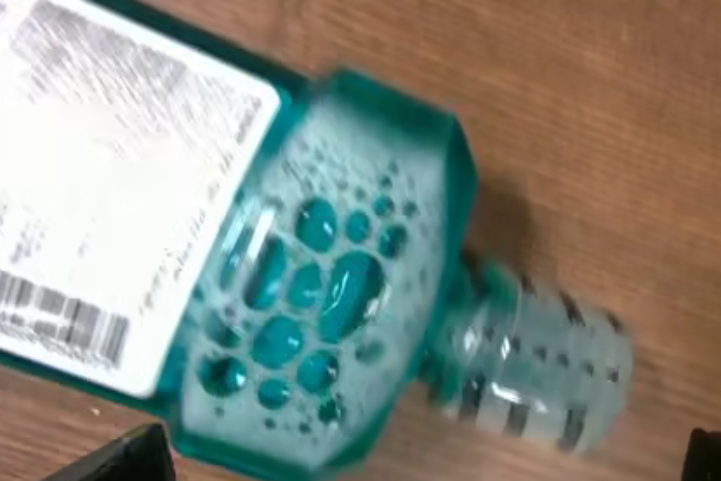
**Question:** Compute the x-y correction (tool frame, no approach) needed to point the gripper at the white label. Report lengths in centimetres. A rough figure will do. Format: JSON Use signs: + is right and down.
**Answer:** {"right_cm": -6, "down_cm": -5}

